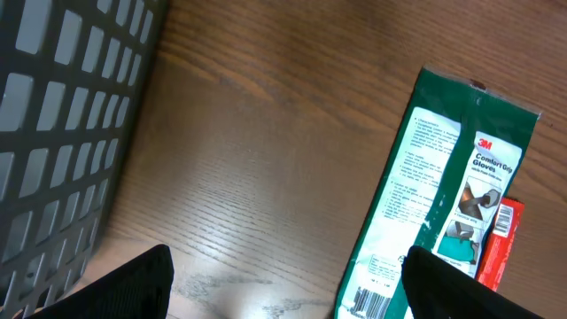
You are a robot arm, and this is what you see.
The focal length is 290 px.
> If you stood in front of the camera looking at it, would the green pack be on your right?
No.
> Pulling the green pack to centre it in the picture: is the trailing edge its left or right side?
Right.
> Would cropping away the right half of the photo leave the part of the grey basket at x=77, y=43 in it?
Yes.
